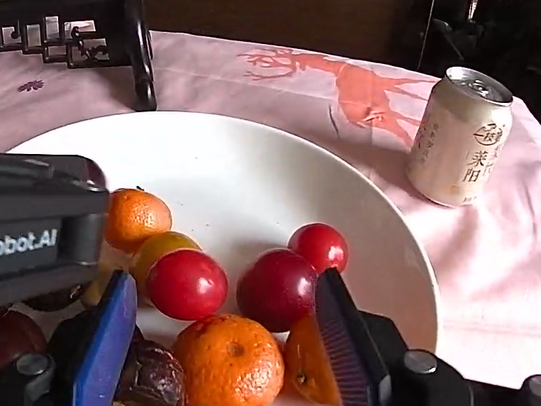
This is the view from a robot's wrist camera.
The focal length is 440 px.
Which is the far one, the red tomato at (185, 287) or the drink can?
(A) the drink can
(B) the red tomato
A
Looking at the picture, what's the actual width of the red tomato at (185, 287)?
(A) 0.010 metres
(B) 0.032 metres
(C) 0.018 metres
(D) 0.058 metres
B
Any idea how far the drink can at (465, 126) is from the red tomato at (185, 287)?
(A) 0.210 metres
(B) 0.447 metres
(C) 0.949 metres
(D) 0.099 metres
A
